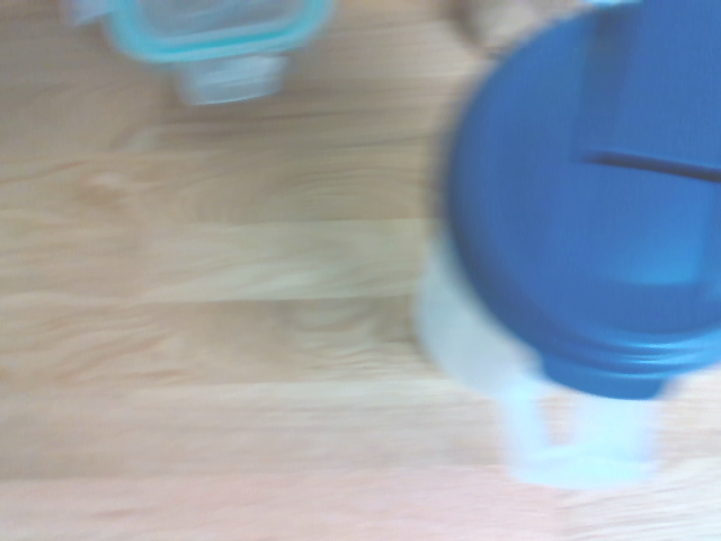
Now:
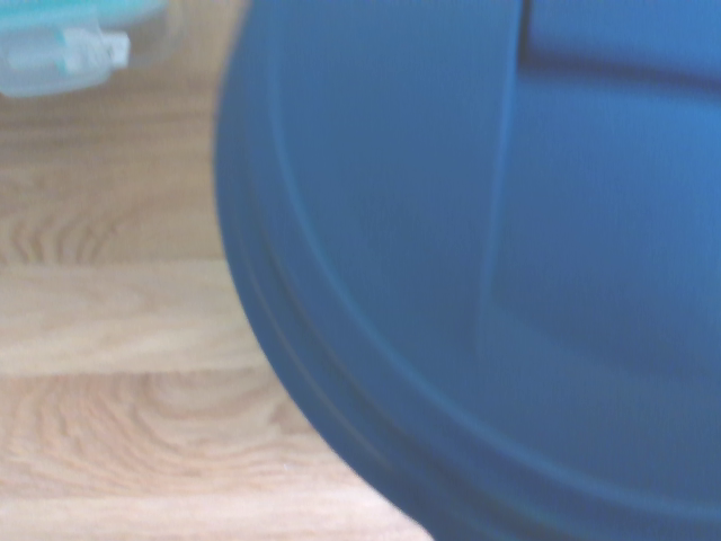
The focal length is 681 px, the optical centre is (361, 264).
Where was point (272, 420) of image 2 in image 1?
[370, 334]
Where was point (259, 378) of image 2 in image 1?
[362, 305]
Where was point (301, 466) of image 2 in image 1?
[392, 365]
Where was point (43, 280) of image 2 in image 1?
[210, 233]
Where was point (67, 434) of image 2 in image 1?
[234, 339]
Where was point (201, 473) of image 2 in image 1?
[325, 368]
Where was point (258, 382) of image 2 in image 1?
[362, 308]
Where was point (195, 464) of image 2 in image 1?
[321, 362]
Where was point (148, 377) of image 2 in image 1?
[286, 302]
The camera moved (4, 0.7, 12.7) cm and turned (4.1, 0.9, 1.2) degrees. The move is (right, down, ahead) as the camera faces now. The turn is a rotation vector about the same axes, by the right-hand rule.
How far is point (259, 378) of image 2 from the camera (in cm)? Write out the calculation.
Match in image 1: (362, 305)
Lens distortion: small
Corrected for the turn = (362, 305) rotated by (-4.1, -0.9, -1.2) degrees = (353, 354)
Shift in x = 353 - 259 = 94 px
Pixels from centre = 353 - 361 = -8 px
Depth = (focal length × move right - pixels from centre × move ahead) / shift = (681 × 4 - (-8) × 12.7) / 94 = (2724 - (-101.6)) / 94 = 2825.6 / 94 = 30.1 cm
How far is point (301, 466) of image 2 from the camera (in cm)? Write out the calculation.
Match in image 1: (392, 365)
Lens distortion: small
Corrected for the turn = (392, 365) rotated by (-4.1, -0.9, -1.2) degrees = (384, 415)
Shift in x = 384 - 301 = 83 px
Pixels from centre = 384 - 361 = 23 px
Depth = (focal length × move right - pixels from centre × move ahead) / shift = (681 × 4 - 23 × 12.7) / 83 = (2724 - 292.1) / 83 = 2431.9 / 83 = 29.3 cm
